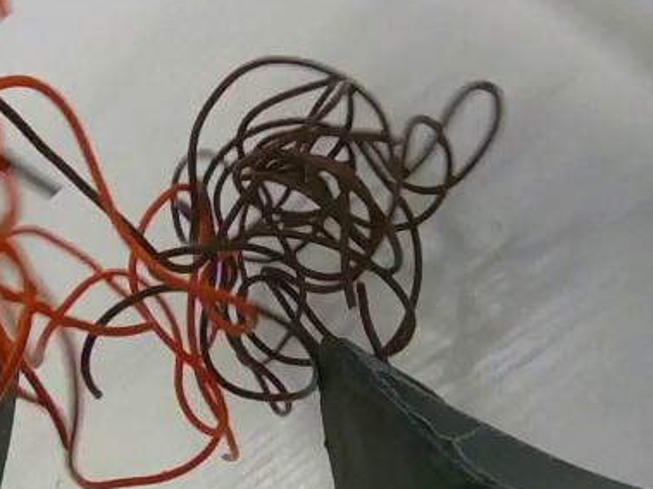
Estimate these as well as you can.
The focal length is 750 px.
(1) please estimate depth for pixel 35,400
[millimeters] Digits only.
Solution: 239
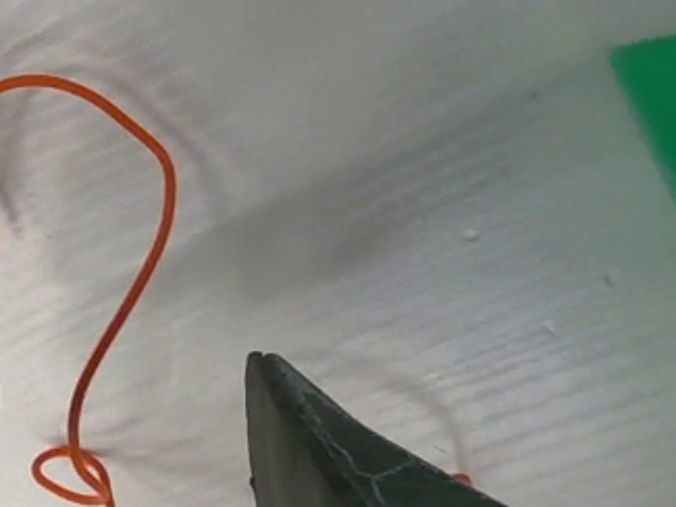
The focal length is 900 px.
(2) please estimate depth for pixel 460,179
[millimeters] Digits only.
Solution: 155
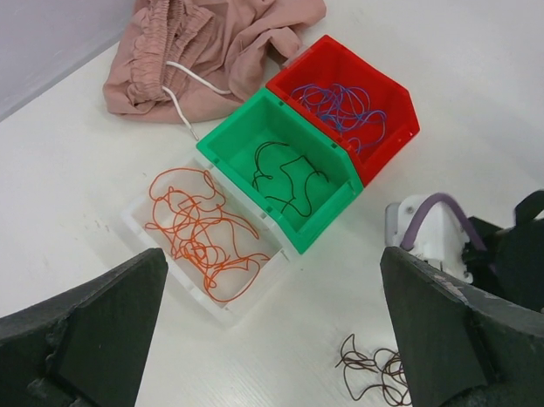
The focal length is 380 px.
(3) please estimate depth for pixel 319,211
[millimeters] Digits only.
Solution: 463
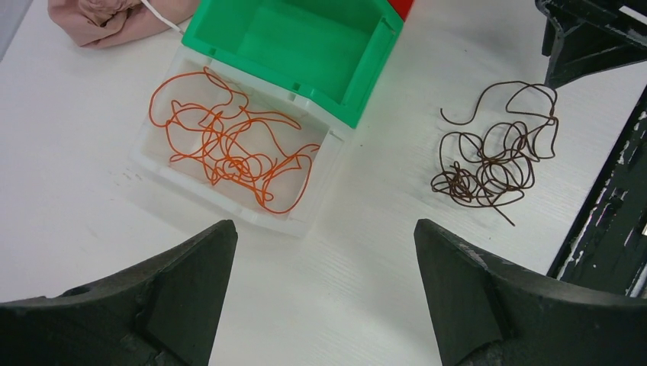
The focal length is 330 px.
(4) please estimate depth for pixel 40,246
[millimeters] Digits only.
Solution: 403
